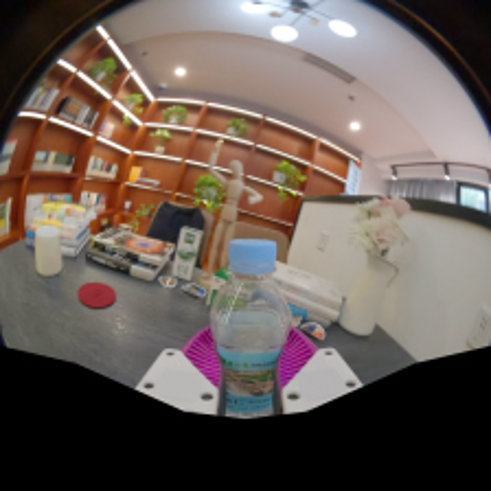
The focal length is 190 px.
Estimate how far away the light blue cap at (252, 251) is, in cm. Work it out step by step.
True size: about 1.7 cm
Opposite edges: (252, 240), (252, 272)
Size in pixels = 272 - 240 = 32 px
Distance = focal length * true size / size in pixels = 190 * 1.7 / 32 = 10.1 cm
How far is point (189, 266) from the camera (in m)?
0.474
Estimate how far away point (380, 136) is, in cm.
171.9
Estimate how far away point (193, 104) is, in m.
1.991
